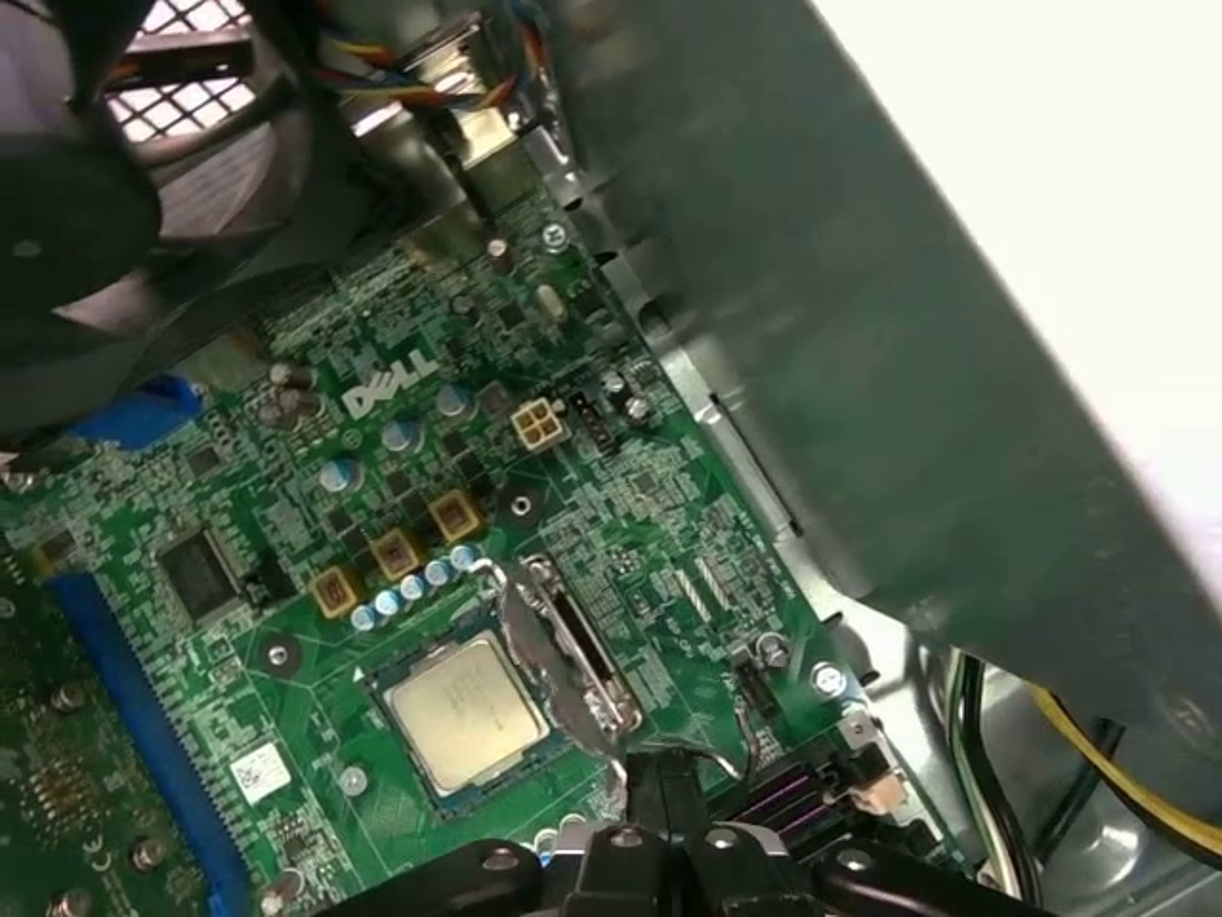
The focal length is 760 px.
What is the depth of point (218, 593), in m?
0.20
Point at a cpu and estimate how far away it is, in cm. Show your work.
Pixel: (464, 711)
Opposite edges: (430, 658), (499, 768)
Size in pixels = sqrt((499 - 430)**2 + (768 - 658)**2) = 130 px
True size ~ 3.2 cm
Depth = focal length * true size / size in pixels = 760 * 3.2 / 130 = 18.7 cm
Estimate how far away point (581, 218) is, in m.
0.20
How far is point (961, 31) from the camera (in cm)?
5.2
